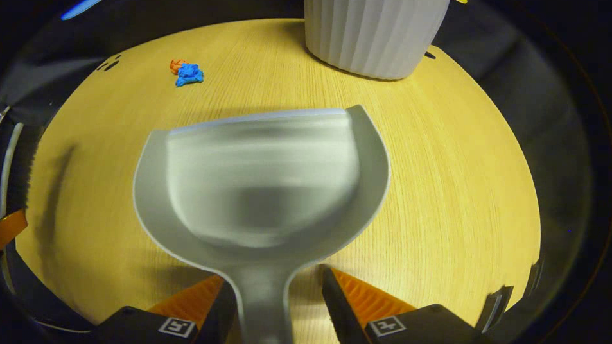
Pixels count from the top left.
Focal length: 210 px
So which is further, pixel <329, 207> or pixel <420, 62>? Pixel <420, 62>.
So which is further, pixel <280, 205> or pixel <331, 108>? Pixel <331, 108>.
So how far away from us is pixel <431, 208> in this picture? 0.17m.
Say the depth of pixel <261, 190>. 0.16m.
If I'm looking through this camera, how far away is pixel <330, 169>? 0.17m.
